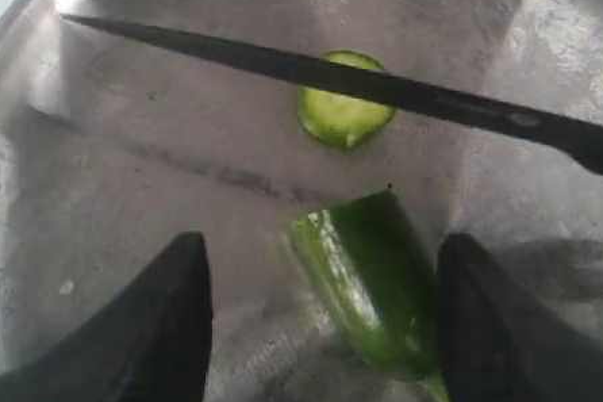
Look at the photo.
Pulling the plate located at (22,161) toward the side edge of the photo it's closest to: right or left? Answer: left
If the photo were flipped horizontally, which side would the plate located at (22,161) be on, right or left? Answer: right
